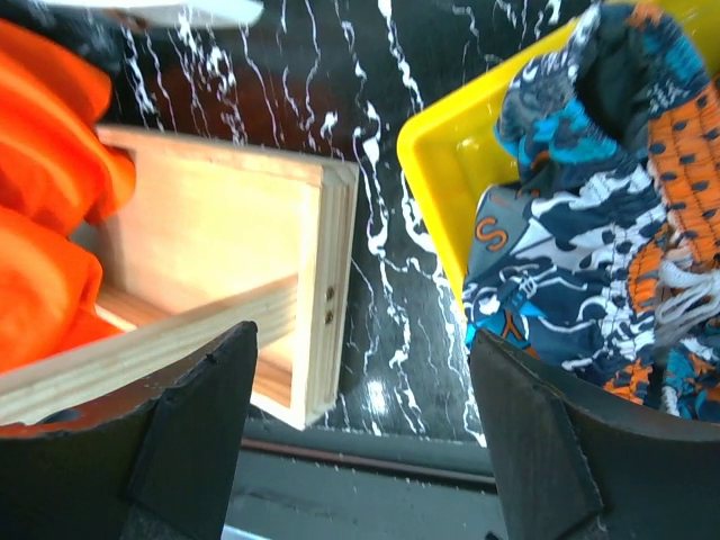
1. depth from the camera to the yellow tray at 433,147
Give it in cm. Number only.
27.8
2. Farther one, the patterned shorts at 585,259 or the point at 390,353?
point at 390,353
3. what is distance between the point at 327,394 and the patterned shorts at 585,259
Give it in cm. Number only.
27.5
